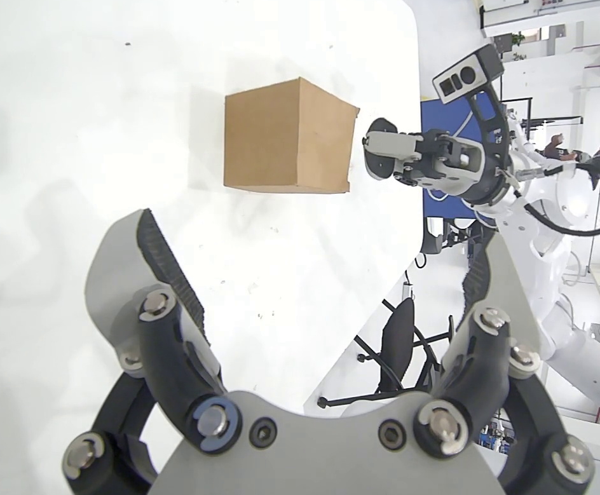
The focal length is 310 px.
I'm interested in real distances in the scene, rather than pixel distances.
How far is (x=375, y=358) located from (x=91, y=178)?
155.2cm

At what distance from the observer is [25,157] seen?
16.0 centimetres

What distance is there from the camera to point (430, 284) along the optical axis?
12.317ft

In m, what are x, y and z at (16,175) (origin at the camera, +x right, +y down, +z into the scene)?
(-0.147, -0.037, 0.158)

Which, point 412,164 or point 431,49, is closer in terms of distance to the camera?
point 412,164

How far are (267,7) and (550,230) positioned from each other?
0.40 metres

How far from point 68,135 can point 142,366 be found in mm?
167

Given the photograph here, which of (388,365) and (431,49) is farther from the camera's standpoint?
(431,49)

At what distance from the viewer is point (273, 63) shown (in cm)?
30.0

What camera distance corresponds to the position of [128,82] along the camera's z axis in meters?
0.19

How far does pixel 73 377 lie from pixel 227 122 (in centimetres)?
21.2

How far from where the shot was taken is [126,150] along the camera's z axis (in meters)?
0.20

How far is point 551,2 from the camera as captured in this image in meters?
4.19

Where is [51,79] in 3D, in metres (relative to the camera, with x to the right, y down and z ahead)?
(-0.137, -0.092, 0.162)

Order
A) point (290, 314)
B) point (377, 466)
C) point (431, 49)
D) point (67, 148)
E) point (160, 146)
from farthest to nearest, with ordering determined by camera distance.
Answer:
point (431, 49) > point (290, 314) > point (160, 146) > point (67, 148) > point (377, 466)

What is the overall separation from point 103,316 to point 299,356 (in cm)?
34.0

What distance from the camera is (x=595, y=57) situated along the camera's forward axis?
4735mm

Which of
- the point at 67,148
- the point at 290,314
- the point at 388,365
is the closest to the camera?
the point at 67,148

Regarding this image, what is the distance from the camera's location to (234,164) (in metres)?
0.26

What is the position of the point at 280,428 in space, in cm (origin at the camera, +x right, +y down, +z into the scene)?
(-0.4, 3.7, 6.4)

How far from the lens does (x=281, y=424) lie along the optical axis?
2.55 inches

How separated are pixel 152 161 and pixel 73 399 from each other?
16.0 cm
